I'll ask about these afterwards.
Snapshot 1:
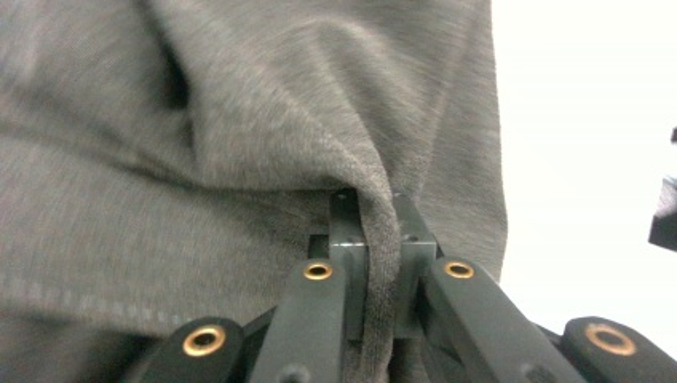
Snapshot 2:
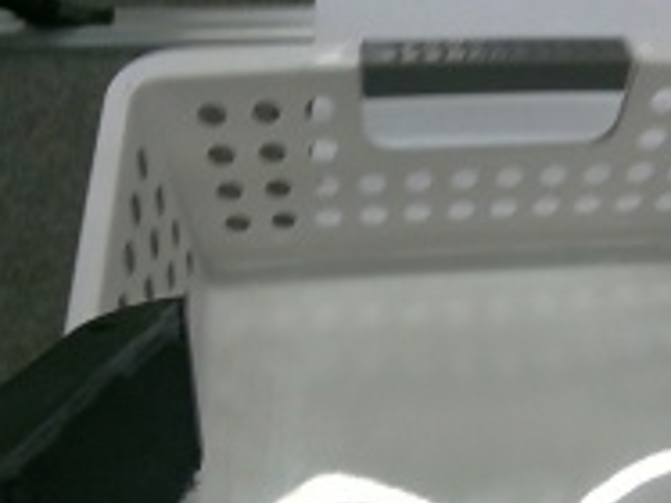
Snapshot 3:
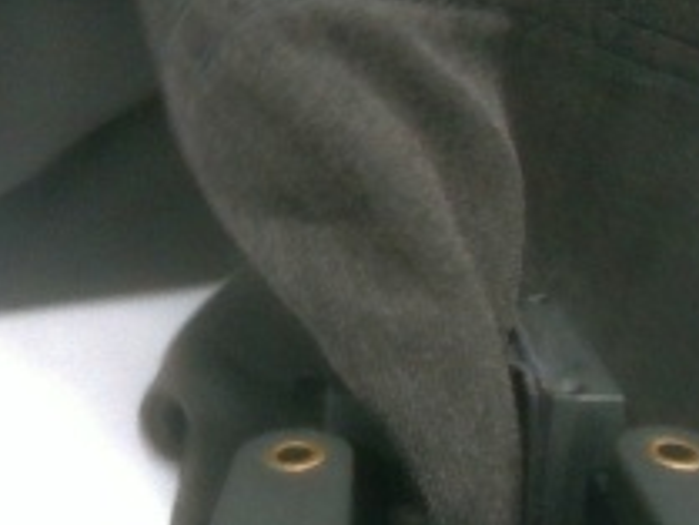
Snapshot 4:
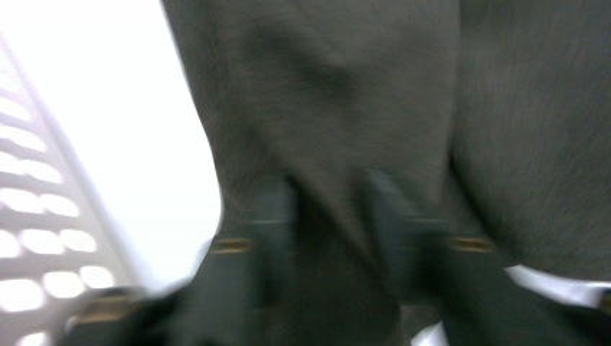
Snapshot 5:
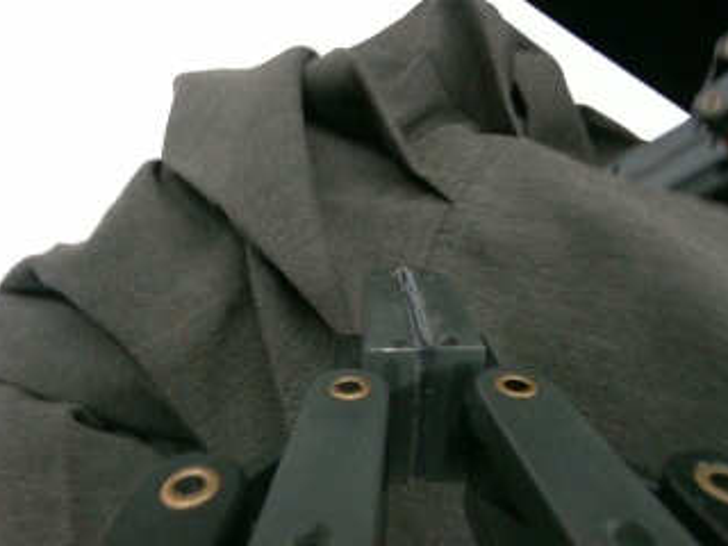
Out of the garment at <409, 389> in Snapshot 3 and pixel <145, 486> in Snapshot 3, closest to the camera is the garment at <409, 389> in Snapshot 3.
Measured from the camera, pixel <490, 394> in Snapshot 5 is 0.073 metres away.
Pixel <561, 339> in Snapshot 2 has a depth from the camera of 0.256 metres.
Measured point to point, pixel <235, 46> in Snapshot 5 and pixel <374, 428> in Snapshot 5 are 0.293 metres apart.
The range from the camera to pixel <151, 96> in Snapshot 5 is 0.261 metres.
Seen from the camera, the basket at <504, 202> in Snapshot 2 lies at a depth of 0.258 metres.
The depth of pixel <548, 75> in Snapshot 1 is 0.203 metres.
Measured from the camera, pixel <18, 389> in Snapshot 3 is 0.177 metres away.
